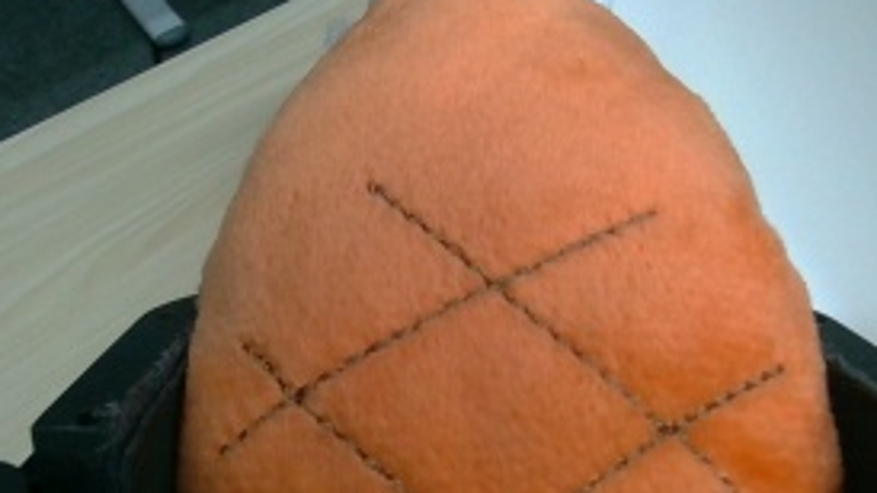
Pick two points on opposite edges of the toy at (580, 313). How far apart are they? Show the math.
Real size: about 6.2 cm
Endpoints: (200, 313), (808, 313)
Apparent size = 808 - 200 = 608 px
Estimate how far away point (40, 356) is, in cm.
32.3
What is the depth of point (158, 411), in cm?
7.1
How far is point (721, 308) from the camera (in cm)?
6.2
